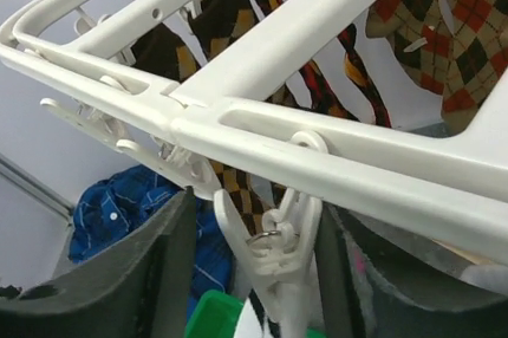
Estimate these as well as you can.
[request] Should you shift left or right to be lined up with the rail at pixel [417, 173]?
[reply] The side of the gripper that the rail at pixel [417, 173] is on is the right.
